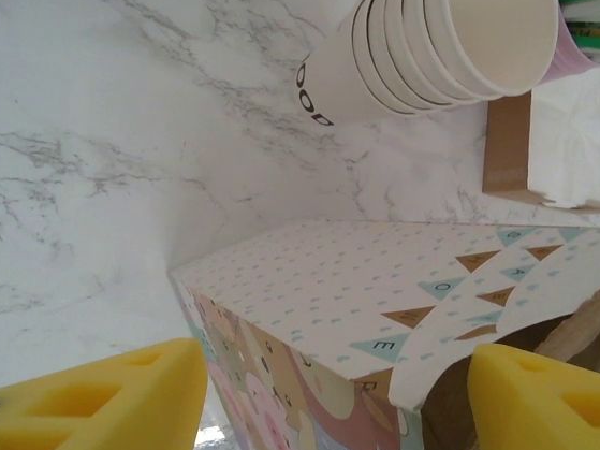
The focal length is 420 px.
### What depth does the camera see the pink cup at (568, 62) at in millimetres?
320 mm

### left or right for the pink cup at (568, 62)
right

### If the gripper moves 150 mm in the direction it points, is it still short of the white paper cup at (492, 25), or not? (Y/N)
Y

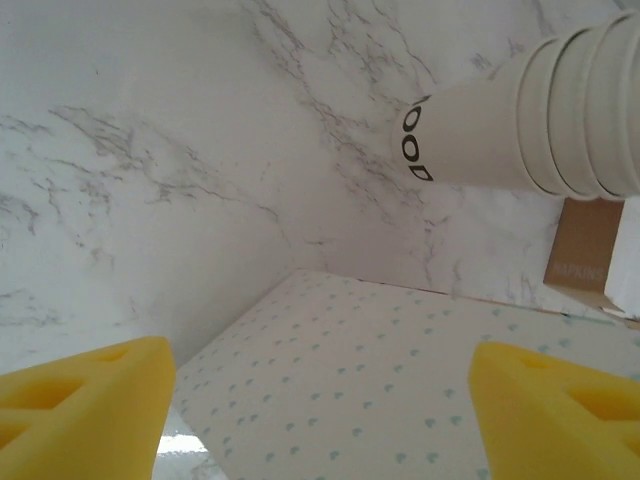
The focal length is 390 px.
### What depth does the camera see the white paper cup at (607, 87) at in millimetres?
159 mm

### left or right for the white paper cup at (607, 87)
right

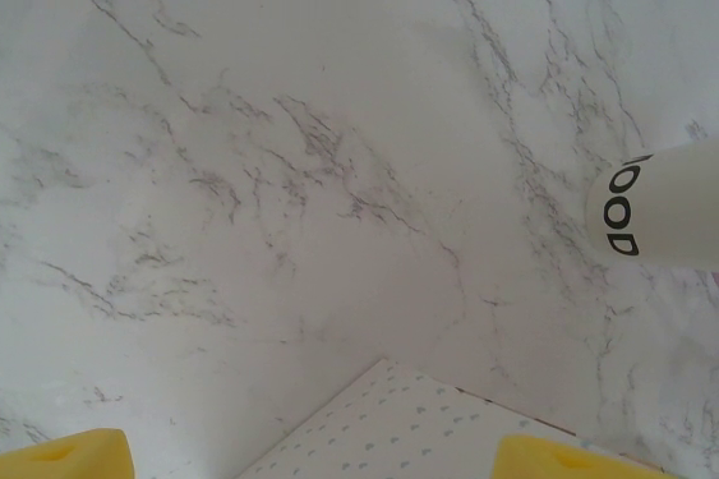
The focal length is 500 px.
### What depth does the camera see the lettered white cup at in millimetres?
275 mm

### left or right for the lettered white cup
right

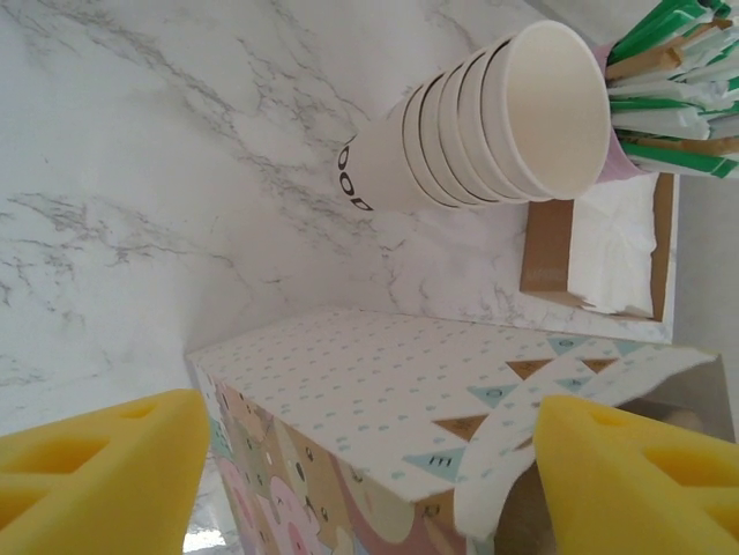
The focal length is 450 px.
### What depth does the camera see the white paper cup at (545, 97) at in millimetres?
255 mm

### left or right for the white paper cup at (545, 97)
right

